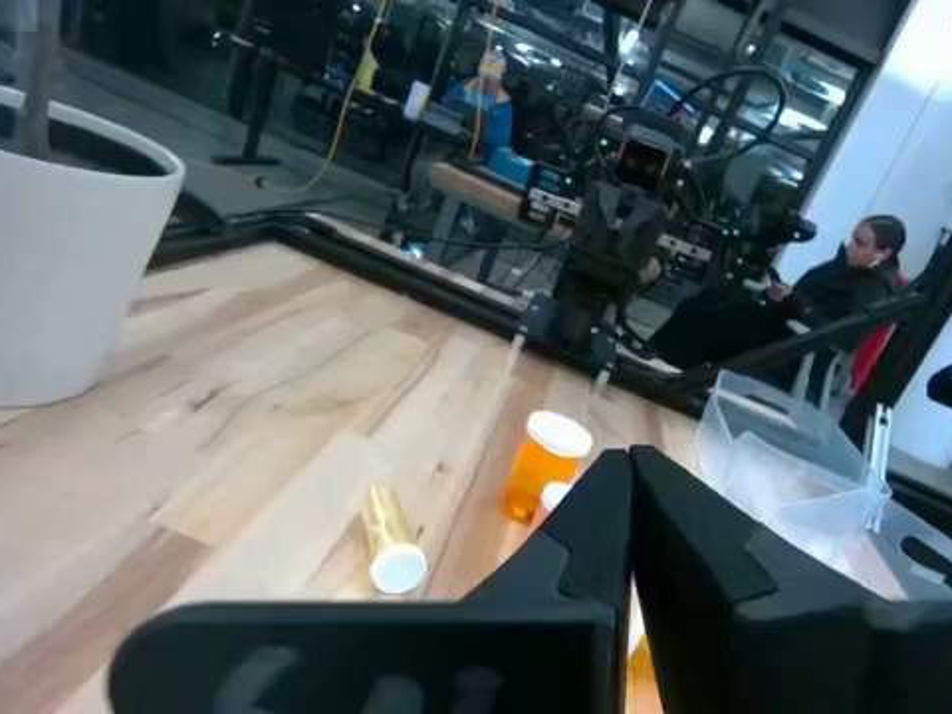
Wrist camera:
in-plane offset from the gripper's centerline to the white pot at (40, 229) (inches; count right and up as positive) = [-10.0, +0.5]
TCP to the white cap at (556, 433) along tool axis (inches) = 11.2
the white cap at (556, 433) left-right relation to gripper = left
the white pot at (40, 229) along-axis offset from fingertips (inches) = 7.9
